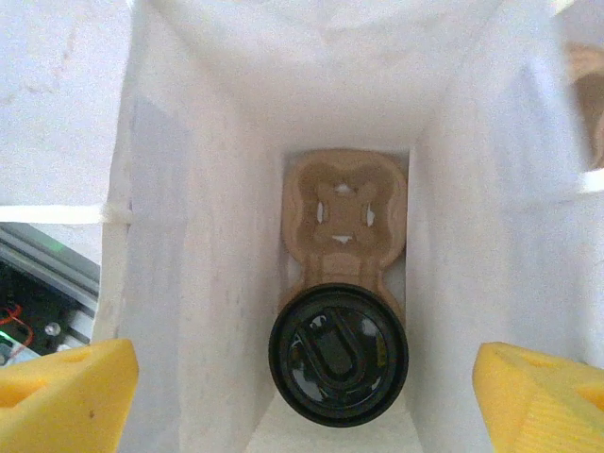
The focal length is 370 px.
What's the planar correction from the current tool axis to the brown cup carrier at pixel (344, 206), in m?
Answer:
right by 0.035 meters; down by 0.055 meters
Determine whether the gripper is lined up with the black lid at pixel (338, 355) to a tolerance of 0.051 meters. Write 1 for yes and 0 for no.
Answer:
0
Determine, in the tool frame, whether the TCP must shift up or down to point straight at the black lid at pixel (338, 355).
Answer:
down
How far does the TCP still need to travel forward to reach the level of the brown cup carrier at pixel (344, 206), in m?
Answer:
0.224 meters
